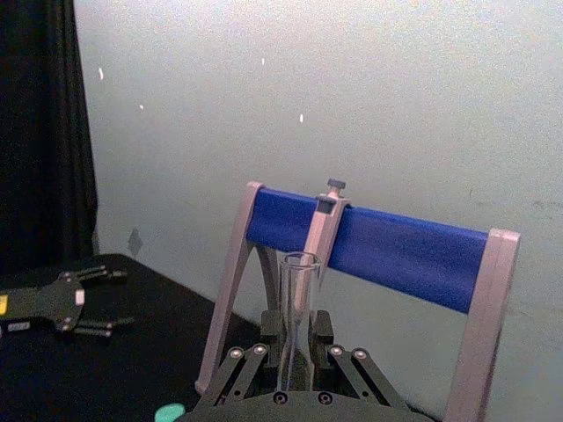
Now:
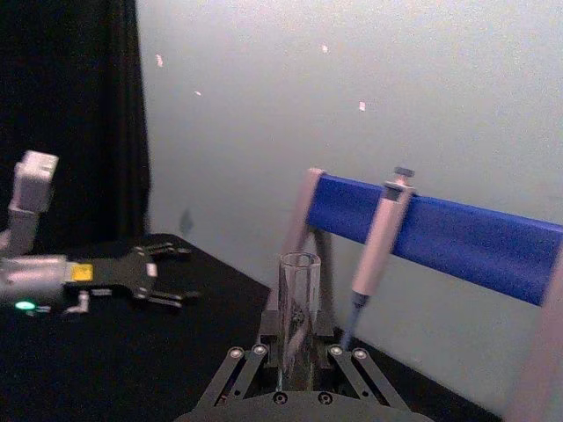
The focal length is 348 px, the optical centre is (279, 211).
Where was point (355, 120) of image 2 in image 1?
[293, 133]
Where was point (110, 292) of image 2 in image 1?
[28, 325]
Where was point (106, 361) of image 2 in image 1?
[26, 405]
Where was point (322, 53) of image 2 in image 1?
[260, 65]
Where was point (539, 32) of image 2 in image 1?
[457, 45]
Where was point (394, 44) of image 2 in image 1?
[328, 55]
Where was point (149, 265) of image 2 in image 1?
[77, 293]
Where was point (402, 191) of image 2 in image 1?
[335, 203]
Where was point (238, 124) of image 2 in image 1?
[182, 138]
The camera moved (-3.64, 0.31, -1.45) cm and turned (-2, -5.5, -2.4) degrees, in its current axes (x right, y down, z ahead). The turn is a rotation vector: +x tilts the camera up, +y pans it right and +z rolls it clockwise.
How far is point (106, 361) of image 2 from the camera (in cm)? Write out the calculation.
Match in image 1: (26, 405)
Lens distortion: small
Without the rotation = (26, 405) rotated by (2, 5.5, 2.4) degrees = (71, 369)
Parallax in x = 71 - 106 = -35 px
Pixels from centre = 71 - 279 = -208 px
Depth = (focal length * move right - pixels from centre * move ahead) / parallax = (348 * (-3.64) - (-208) * (-1.45)) / (-35) = (-1266.72 - 301.6) / (-35) = -1568.32 / (-35) = 44.8 cm
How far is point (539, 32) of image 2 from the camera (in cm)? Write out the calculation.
Match in image 1: (457, 45)
Lens distortion: small
Without the rotation = (457, 45) rotated by (2, 5.5, 2.4) degrees = (513, 29)
Parallax in x = 513 - 539 = -26 px
Pixels from centre = 513 - 279 = 234 px
Depth = (focal length * move right - pixels from centre * move ahead) / parallax = (348 * (-3.64) - 234 * (-1.45)) / (-26) = (-1266.72 - (-339.3)) / (-26) = -927.42 / (-26) = 35.7 cm
